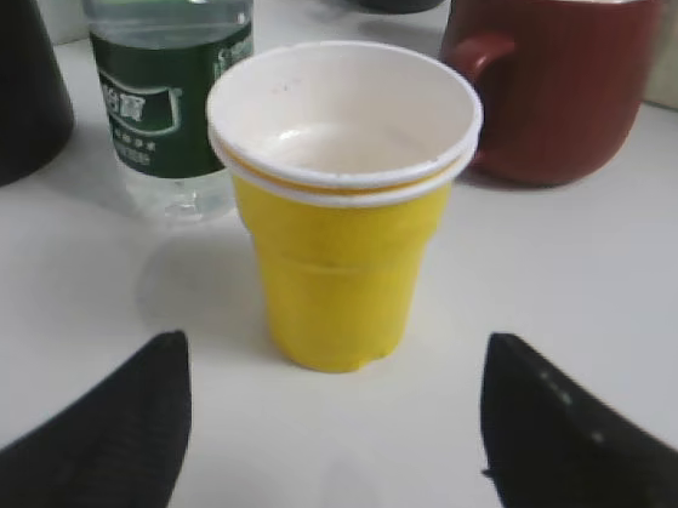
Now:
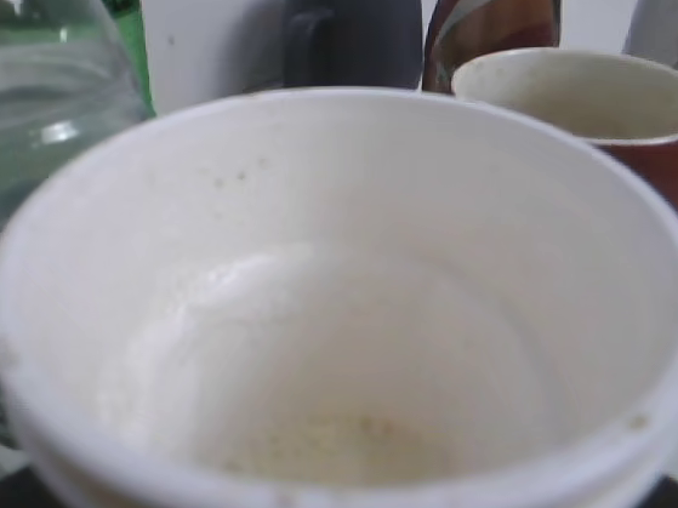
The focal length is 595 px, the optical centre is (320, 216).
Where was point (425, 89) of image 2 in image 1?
out of view
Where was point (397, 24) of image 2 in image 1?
out of view
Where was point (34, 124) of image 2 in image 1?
out of view
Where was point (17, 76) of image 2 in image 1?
out of view
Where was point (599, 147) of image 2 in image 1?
[562, 0]
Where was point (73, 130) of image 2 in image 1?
out of view
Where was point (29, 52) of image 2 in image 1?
out of view
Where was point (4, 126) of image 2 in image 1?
out of view
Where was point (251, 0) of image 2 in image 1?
out of view
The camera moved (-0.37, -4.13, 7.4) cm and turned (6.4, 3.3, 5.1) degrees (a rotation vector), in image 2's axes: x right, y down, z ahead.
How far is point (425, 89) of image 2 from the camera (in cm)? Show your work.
Match in image 1: out of view, so can't triangulate
Estimated depth ≈ 28.5 cm
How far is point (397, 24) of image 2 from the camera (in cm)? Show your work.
Match in image 1: out of view, so can't triangulate
Estimated depth ≈ 34.3 cm
